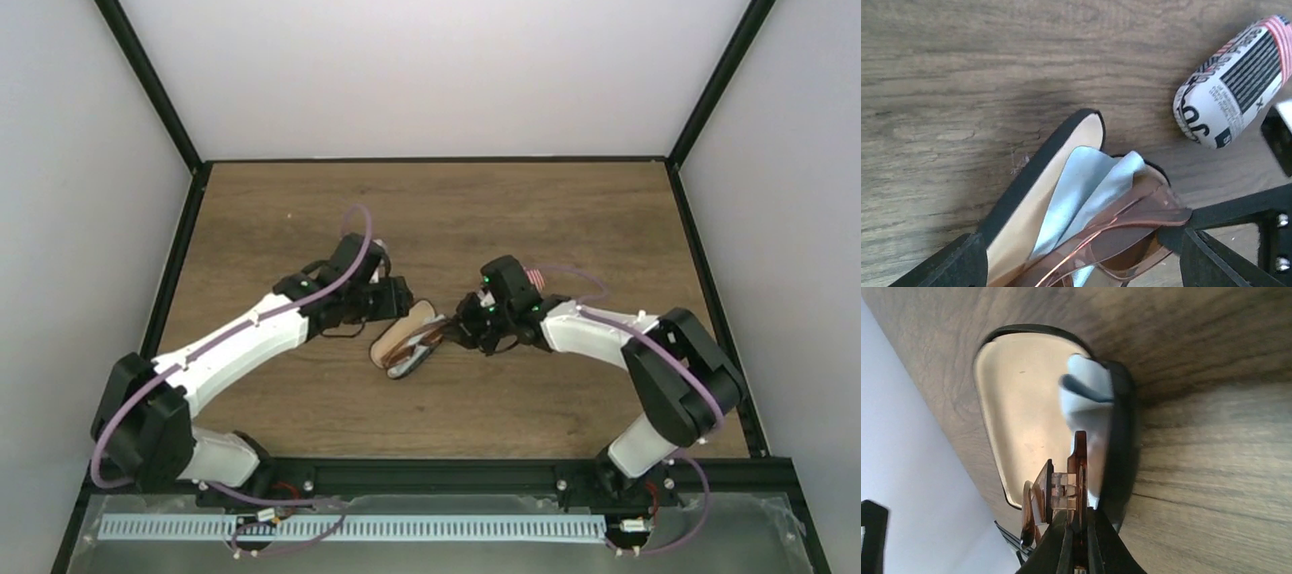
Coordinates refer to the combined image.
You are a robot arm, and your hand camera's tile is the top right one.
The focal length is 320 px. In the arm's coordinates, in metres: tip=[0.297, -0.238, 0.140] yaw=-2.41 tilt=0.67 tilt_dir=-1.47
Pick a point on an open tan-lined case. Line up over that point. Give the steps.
Open tan-lined case: at (1033, 202)
Spot straight below the gripper: (1025, 217)
Gap right in the image ~ 0.005 m
Gap up in the image ~ 0.007 m
Image right, in the arm's axes = (cos(yaw), sin(yaw)) = (cos(-2.41), sin(-2.41)) = (-0.744, -0.668)
Image up, in the arm's axes = (-sin(yaw), cos(yaw)) = (0.668, -0.744)
Move = gap right * image right + gap up * image up = 0.005 * (-0.744, -0.668) + 0.007 * (0.668, -0.744) = (0.001, -0.009) m
New position = tip + move = (0.297, -0.238) + (0.001, -0.009) = (0.298, -0.247) m
Distance to move = sqrt(0.001**2 + (-0.009)**2) = 0.009 m
Lined up already (within 0.02 m)? 0.009 < 0.02, so yes
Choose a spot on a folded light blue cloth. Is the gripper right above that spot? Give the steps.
Folded light blue cloth: at (1080, 186)
Spot straight below the gripper: (1025, 217)
Gap right in the image ~ 0.034 m
Gap up in the image ~ 0.014 m
Image right, in the arm's axes = (cos(yaw), sin(yaw)) = (cos(-2.41), sin(-2.41)) = (-0.744, -0.668)
Image up, in the arm's axes = (-sin(yaw), cos(yaw)) = (0.668, -0.744)
Move = gap right * image right + gap up * image up = 0.034 * (-0.744, -0.668) + 0.014 * (0.668, -0.744) = (-0.016, -0.033) m
New position = tip + move = (0.297, -0.238) + (-0.016, -0.033) = (0.281, -0.271) m
Distance to move = sqrt((-0.016)**2 + (-0.033)**2) = 0.037 m
Lined up (within 0.02 m)? 0.037 >= 0.02, so no
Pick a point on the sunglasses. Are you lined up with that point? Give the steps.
Sunglasses: at (1099, 250)
Spot straight below the gripper: (1025, 217)
Gap right in the image ~ 0.039 m
Gap up in the image ~ -0.020 m
Image right, in the arm's axes = (cos(yaw), sin(yaw)) = (cos(-2.41), sin(-2.41)) = (-0.744, -0.668)
Image up, in the arm's axes = (-sin(yaw), cos(yaw)) = (0.668, -0.744)
Move = gap right * image right + gap up * image up = 0.039 * (-0.744, -0.668) + (-0.020) * (0.668, -0.744) = (-0.042, -0.011) m
New position = tip + move = (0.297, -0.238) + (-0.042, -0.011) = (0.255, -0.249) m
Distance to move = sqrt((-0.042)**2 + (-0.011)**2) = 0.043 m
Lined up (within 0.02 m)? 0.043 >= 0.02, so no
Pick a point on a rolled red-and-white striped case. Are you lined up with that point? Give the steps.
Rolled red-and-white striped case: at (1236, 80)
Spot straight below the gripper: (1025, 217)
Gap right in the image ~ 0.178 m
Gap up in the image ~ 0.092 m
Image right, in the arm's axes = (cos(yaw), sin(yaw)) = (cos(-2.41), sin(-2.41)) = (-0.744, -0.668)
Image up, in the arm's axes = (-sin(yaw), cos(yaw)) = (0.668, -0.744)
Move = gap right * image right + gap up * image up = 0.178 * (-0.744, -0.668) + 0.092 * (0.668, -0.744) = (-0.071, -0.187) m
New position = tip + move = (0.297, -0.238) + (-0.071, -0.187) = (0.226, -0.425) m
Distance to move = sqrt((-0.071)**2 + (-0.187)**2) = 0.200 m
Lined up (within 0.02 m)? 0.200 >= 0.02, so no
